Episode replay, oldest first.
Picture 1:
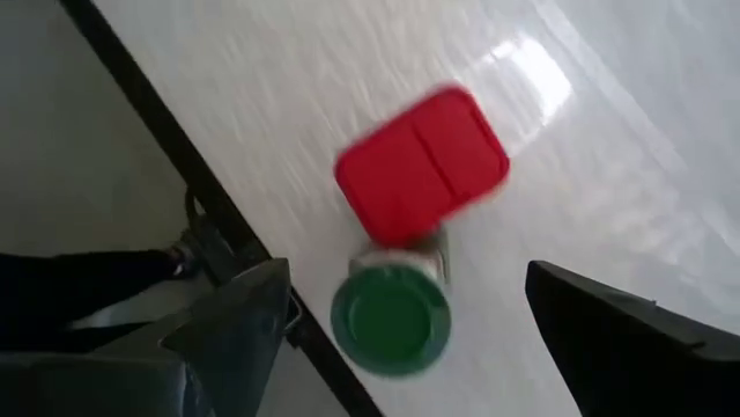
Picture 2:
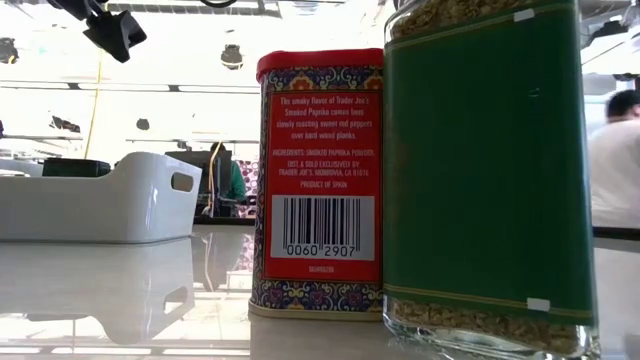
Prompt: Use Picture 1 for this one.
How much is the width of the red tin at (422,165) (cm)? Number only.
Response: 4.7

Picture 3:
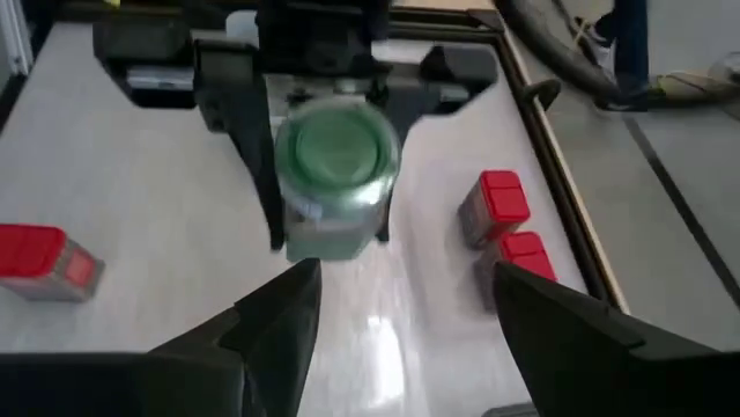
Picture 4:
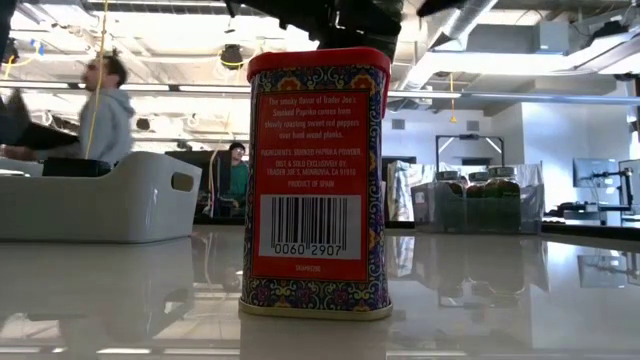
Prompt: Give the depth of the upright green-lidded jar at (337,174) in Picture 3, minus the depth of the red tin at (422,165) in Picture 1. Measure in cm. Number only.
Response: -2.8

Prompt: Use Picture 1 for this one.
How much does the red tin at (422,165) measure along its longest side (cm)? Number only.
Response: 6.9

